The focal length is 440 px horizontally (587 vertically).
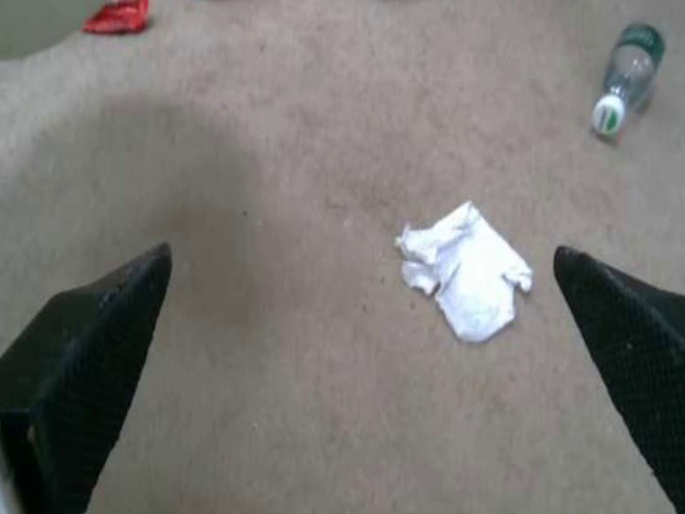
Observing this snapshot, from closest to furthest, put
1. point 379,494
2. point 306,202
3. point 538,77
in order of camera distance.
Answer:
point 379,494 < point 306,202 < point 538,77

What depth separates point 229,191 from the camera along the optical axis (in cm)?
40.7

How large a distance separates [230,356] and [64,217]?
176 millimetres

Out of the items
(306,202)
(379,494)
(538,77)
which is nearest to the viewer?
(379,494)

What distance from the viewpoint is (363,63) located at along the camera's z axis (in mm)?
528

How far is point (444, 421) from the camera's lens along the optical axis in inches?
13.34

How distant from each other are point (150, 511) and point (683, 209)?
22.02 inches

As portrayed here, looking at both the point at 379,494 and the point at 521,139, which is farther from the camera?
the point at 521,139

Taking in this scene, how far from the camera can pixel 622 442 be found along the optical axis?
1.153 feet

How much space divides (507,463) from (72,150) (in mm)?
425

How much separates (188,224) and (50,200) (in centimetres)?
12.1

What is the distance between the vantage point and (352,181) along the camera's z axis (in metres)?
0.44

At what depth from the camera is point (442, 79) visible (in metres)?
0.53

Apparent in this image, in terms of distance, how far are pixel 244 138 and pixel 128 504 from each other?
0.879 ft

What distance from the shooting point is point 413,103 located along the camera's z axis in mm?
503

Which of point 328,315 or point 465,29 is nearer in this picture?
point 328,315

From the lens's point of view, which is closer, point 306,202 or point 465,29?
point 306,202

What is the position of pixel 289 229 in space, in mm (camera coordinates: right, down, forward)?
(-49, -19, 397)

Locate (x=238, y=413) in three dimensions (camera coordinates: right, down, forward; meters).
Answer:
(-0.075, 0.084, 0.315)

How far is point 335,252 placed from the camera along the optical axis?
39.3cm

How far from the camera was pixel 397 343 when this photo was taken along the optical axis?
36.2cm

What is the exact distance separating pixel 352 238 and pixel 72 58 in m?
0.35

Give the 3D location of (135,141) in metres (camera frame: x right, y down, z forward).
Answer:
(-0.202, -0.084, 0.418)
